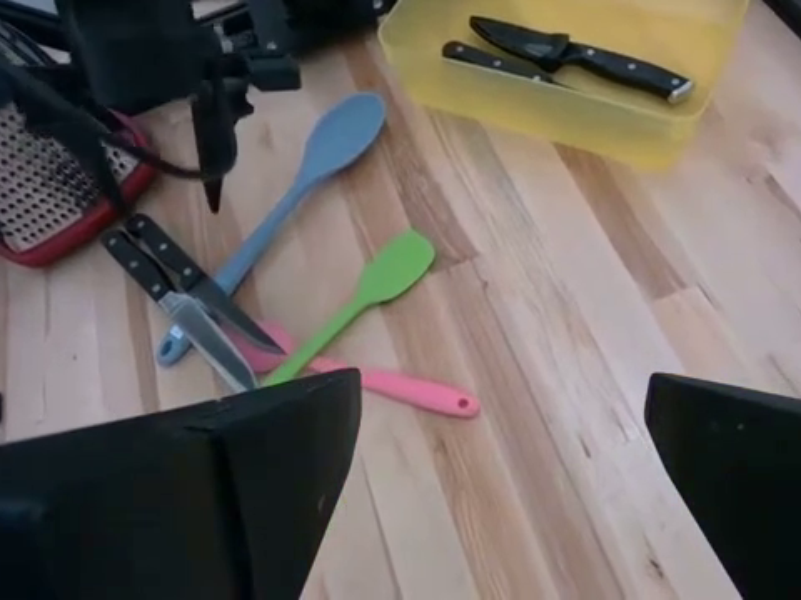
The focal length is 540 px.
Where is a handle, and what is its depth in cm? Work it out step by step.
Position in the image: (629, 72)
Edge pixels: (570, 49), (687, 92)
Size in the image = sqrt((687 - 570)^2 + (92 - 49)^2) = 125 px
True size: about 10.3 cm
Distance = focal length * true size / size in the image = 540 * 10.3 / 125 = 44.5 cm
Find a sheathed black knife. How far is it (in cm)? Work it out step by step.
Position in the image: (548, 50)
Edge pixels: (477, 34), (693, 86)
Size in the image = sqrt((693 - 477)^2 + (86 - 34)^2) = 222 px
True size: about 19.2 cm
Distance = focal length * true size / size in the image = 540 * 19.2 / 222 = 46.7 cm
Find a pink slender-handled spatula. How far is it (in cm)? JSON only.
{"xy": [433, 397], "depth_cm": 36.0}
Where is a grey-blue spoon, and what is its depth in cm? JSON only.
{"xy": [347, 127], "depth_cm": 45.5}
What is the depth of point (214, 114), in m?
0.323
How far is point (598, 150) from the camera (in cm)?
42.4
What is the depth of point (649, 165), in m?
0.413
